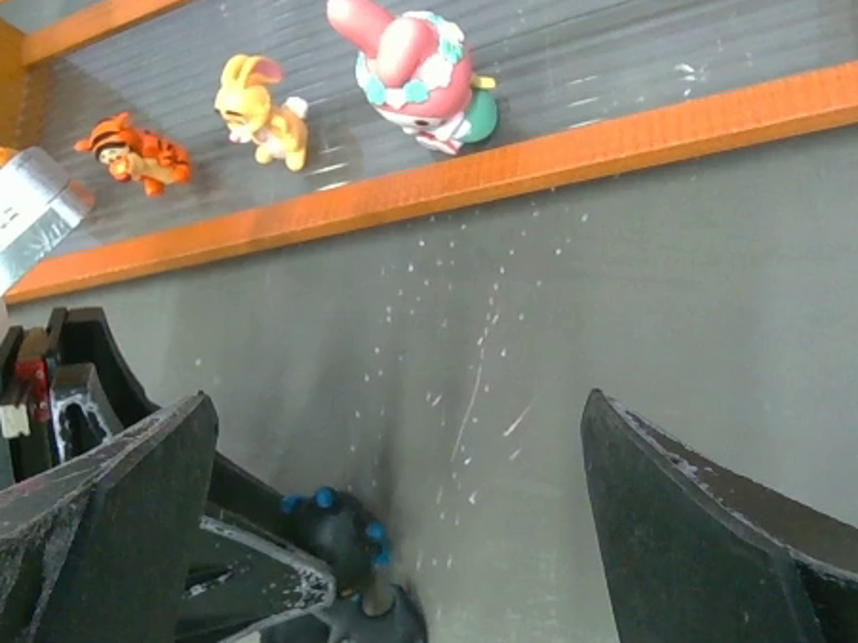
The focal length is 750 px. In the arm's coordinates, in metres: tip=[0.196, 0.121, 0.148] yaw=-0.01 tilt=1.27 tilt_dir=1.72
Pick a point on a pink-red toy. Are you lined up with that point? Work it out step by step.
Pink-red toy: at (419, 78)
Where the gripper would land, going straight down: (587, 488)
Error right in the image ≈ -0.029 m
Error up in the image ≈ 0.136 m
Image right, in the arm's axes = (cos(yaw), sin(yaw)) = (cos(-0.01), sin(-0.01)) = (1.000, -0.010)
Image up, in the arm's axes = (-sin(yaw), cos(yaw)) = (0.010, 1.000)
Move = error right * image right + error up * image up = -0.029 * (1.000, -0.010) + 0.136 * (0.010, 1.000) = (-0.028, 0.136) m
Goal = tip + move = (0.196, 0.121) + (-0.028, 0.136) = (0.168, 0.257) m
Length of the move = sqrt((-0.028)^2 + 0.136^2) = 0.139 m
Lined up (within 0.02 m)? 0.139 >= 0.02, so no
